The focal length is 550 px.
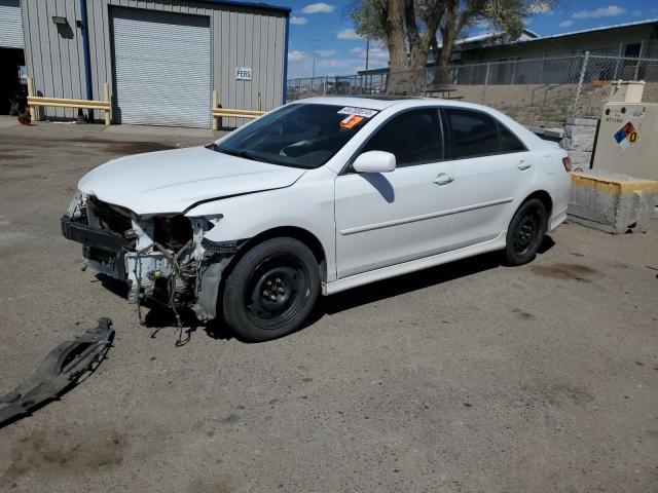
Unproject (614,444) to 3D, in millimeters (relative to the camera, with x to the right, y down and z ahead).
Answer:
(1529, 1060, 2928)

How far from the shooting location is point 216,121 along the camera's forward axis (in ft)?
60.4

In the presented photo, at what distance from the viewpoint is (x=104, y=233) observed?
362 cm

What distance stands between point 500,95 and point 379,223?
493 inches

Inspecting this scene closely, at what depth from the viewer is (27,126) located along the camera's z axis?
15.8 meters

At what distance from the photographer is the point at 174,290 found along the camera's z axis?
11.5 feet

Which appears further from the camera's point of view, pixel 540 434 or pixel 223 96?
pixel 223 96

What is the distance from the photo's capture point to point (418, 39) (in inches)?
1006

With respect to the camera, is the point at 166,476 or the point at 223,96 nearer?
the point at 166,476

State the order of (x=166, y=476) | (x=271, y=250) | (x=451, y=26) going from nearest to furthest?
(x=166, y=476) < (x=271, y=250) < (x=451, y=26)

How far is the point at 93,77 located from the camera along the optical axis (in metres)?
17.3

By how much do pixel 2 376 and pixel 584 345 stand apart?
3.90 meters

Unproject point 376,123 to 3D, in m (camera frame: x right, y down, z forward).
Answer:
(0.37, -0.95, 4.25)

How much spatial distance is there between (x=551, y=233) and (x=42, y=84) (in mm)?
16159

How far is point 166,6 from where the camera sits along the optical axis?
17.4 meters

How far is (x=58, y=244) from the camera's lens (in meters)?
5.53

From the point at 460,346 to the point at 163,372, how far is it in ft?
6.70

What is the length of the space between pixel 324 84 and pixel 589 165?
52.1ft

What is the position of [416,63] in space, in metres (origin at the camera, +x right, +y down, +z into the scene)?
(4.12, -8.61, 25.64)

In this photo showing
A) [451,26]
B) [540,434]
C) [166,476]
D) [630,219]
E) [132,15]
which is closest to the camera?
[166,476]

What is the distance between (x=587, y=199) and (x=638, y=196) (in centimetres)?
65

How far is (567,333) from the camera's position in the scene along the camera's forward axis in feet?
14.0

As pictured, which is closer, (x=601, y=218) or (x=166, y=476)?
(x=166, y=476)
